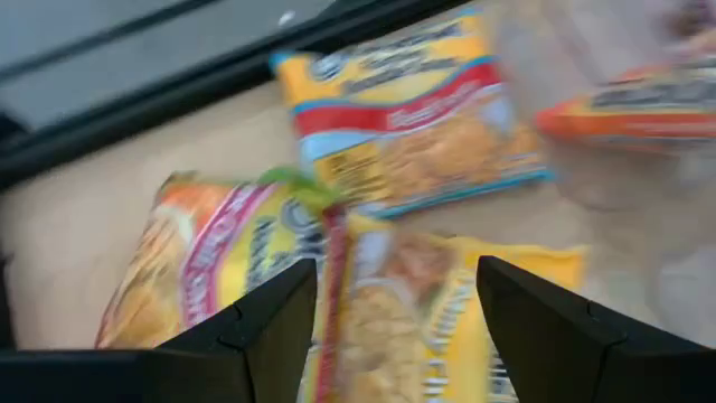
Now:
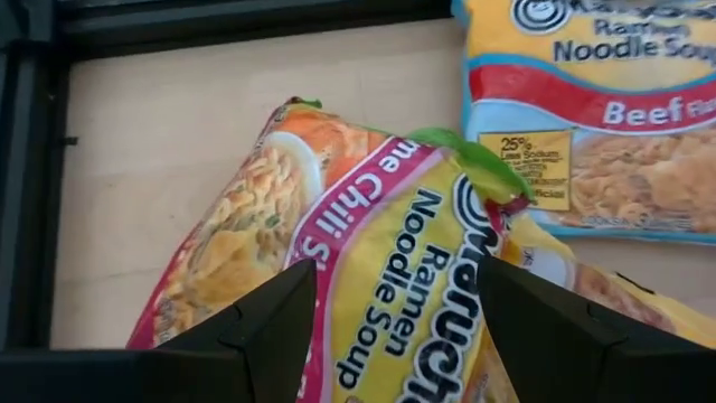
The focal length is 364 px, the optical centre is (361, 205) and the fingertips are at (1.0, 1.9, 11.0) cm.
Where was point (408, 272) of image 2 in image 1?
[261, 277]
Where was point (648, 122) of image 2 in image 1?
[419, 120]
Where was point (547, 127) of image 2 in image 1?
[357, 142]
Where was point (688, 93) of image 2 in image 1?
[437, 94]
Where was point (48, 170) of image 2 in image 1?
out of view
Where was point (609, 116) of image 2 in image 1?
[393, 124]
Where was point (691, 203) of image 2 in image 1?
[463, 167]
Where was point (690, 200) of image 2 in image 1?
[461, 166]
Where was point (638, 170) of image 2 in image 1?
[423, 155]
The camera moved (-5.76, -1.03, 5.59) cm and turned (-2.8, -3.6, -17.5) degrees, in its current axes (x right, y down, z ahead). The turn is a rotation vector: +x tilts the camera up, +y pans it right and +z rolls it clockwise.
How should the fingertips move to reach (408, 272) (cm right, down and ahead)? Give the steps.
Match in image 1: (261, 277)
Lens distortion: small
With the camera's turn undone = (261, 277) rotated by (2.8, 3.6, 17.5) degrees = (272, 229)
Parallax in x = 272 - 408 = -136 px
Pixels from centre = 272 - 361 = -89 px
Depth = (focal length * move right - pixels from centre * move ahead) / parallax = (364 * (-5.76) - (-89) * 5.59) / (-136) = (-2096.64 - (-497.51)) / (-136) = -1599.13 / (-136) = 11.8 cm
Right of the camera = (x - centre x) * depth / focal length = (408 - 361) * 11.8 / 364 = 1.5 cm
Down from the camera = (y - centre y) * depth / focal length = (272 - 205) * 11.8 / 364 = 2.2 cm
Offset = (right, down, depth) - fingertips = (1.5, 2.2, 11.8) - (1.0, 1.9, 11.0) = (0.5, 0.3, 0.8) cm
Would the fingertips close on that exact spot? maybe
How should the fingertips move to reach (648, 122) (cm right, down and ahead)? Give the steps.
Match in image 1: (419, 120)
Lens distortion: small
With the camera's turn undone = (419, 120) rotated by (2.8, 3.6, 17.5) degrees = (470, 126)
Parallax in x = 470 - 648 = -178 px
Pixels from centre = 470 - 361 = 109 px
Depth = (focal length * move right - pixels from centre * move ahead) / parallax = (364 * (-5.76) - 109 * 5.59) / (-178) = (-2096.64 - 609.31) / (-178) = -2705.95 / (-178) = 15.2 cm
Right of the camera: about 12.2 cm
Down from the camera: about -3.5 cm
Offset = (right, down, depth) - fingertips = (12.2, -3.5, 15.2) - (1.0, 1.9, 11.0) = (11.2, -5.4, 4.2) cm
Would the fingertips close on that exact spot? no
